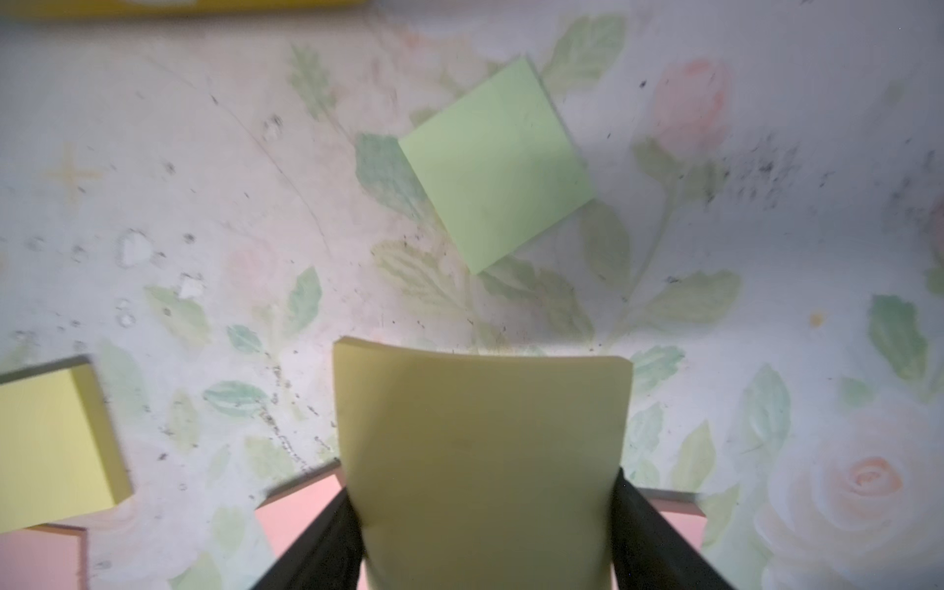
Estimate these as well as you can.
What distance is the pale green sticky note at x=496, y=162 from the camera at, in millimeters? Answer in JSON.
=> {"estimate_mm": 176}
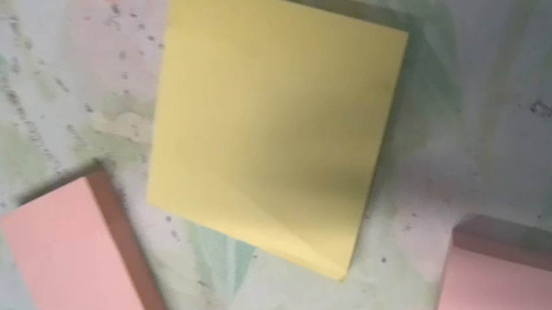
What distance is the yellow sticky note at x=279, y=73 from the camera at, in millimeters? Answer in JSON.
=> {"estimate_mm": 141}
